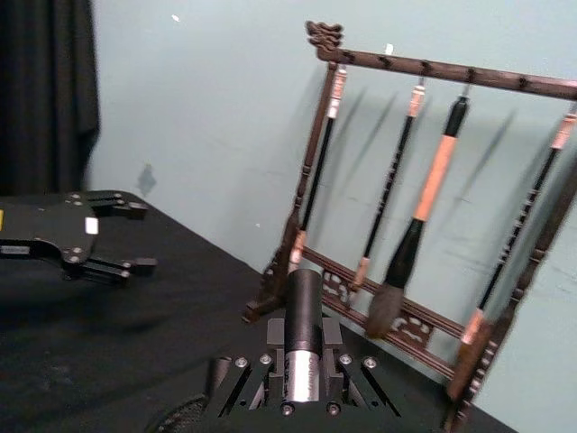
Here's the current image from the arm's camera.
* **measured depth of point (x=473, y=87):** 0.362 meters
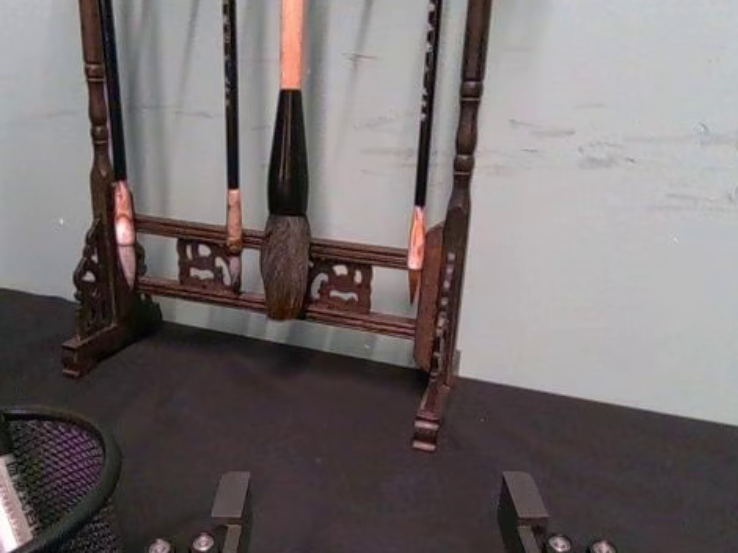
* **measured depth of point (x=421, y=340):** 0.387 meters
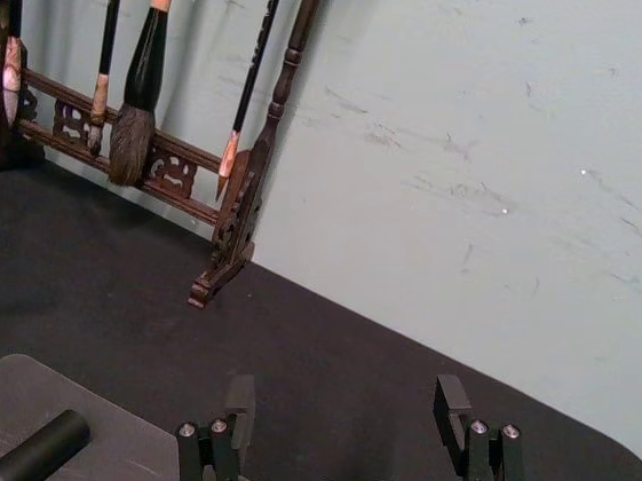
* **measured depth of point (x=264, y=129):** 0.346 meters
